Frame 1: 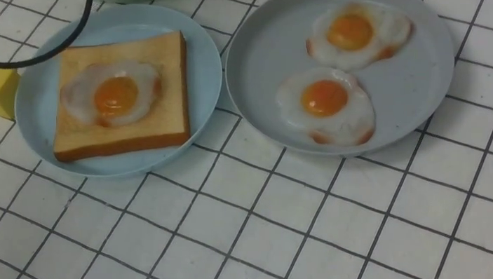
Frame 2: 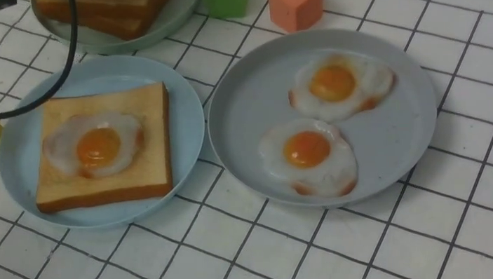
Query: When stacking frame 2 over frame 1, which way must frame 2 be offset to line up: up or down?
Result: up
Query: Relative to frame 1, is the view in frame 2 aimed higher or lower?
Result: higher
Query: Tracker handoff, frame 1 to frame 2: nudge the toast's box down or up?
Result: down
